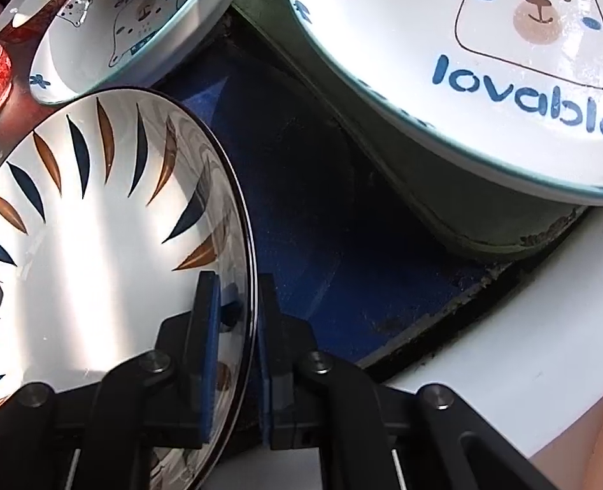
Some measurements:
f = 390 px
Judge whether the surface at 434,193 lies more than 6.6 inches away from the camera.
(A) Yes
(B) No
B
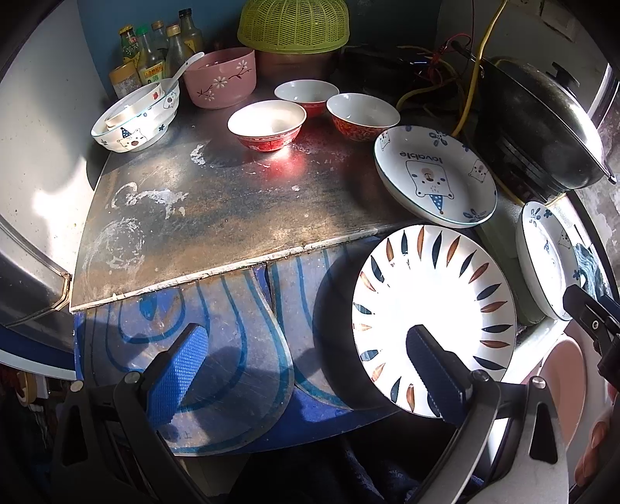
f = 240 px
Judge whether the surface at 242,199 lies more than 20 inches away from the camera.
(A) Yes
(B) No
B
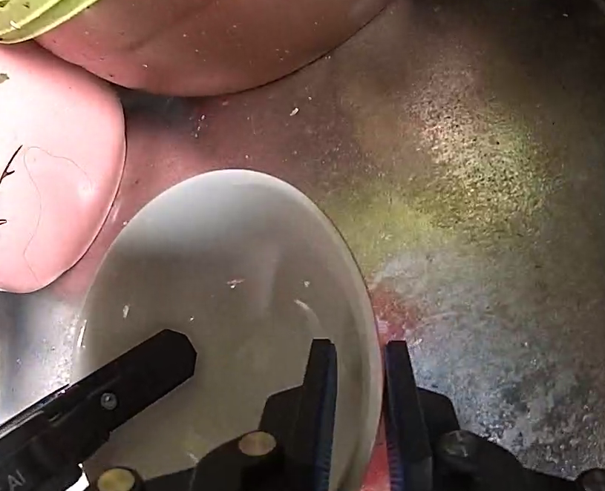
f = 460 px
Judge whether the surface at 55,65 lies more than 13 inches away from the camera.
(A) Yes
(B) No
B
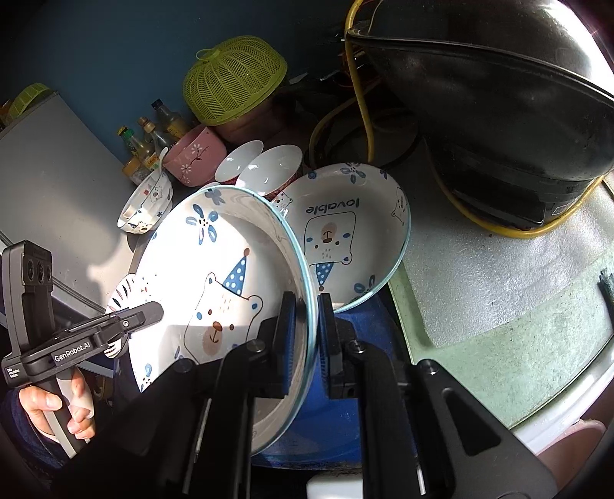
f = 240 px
Judge whether the surface at 179,120 lies more than 9 inches away from the camera.
(A) No
(B) Yes
B
